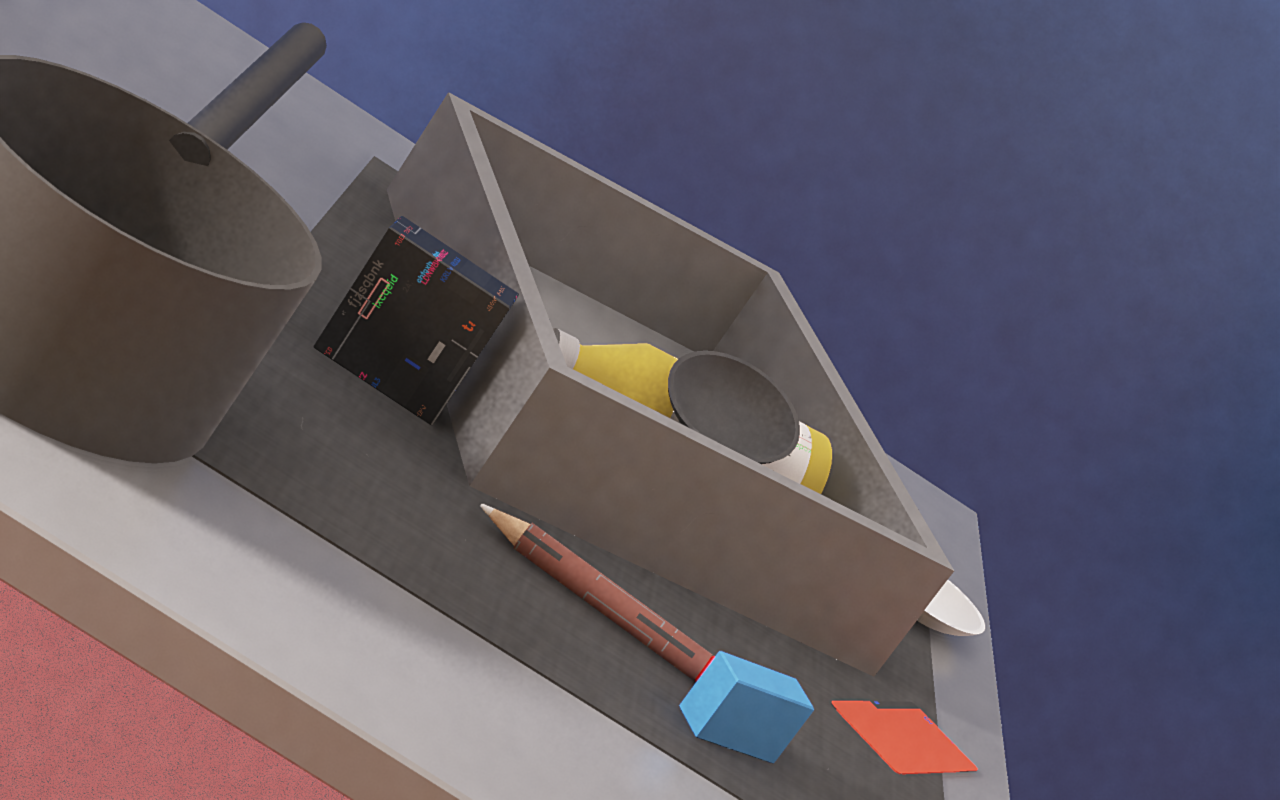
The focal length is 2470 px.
Input: Is the spot at x=868, y=501 set back farther from the camera than the marker seen at x=603, y=594? Yes or no?
Output: Yes
Input: Next: the block seen at x=746, y=707 or the bowl seen at x=733, y=405, which is closer to the camera? Answer in a sentence.
Output: Between the block seen at x=746, y=707 and the bowl seen at x=733, y=405, the lens is nearest to the block.
Input: Where along the depth axis is the spot at x=267, y=83, counting from the camera (feet)? Answer in a sentence.
Output: The z-distance from the camera to the spot at x=267, y=83 is 4.0 feet.
Input: Which is the far one, the spot at x=666, y=55 or the spot at x=484, y=302? Answer in a sentence.
Output: Between the spot at x=666, y=55 and the spot at x=484, y=302, the one lying at greater depth is the spot at x=666, y=55.
Input: Between the spot at x=182, y=348 and the spot at x=512, y=506, which is at greater depth? Answer in a sentence.
Output: Between the spot at x=182, y=348 and the spot at x=512, y=506, the more distant from the lens is the spot at x=512, y=506.
Input: distance camera the box seen at x=415, y=319
(Unit: feet) Answer in a sentence.
Output: The box seen at x=415, y=319 has a depth from the camera of 4.1 feet.
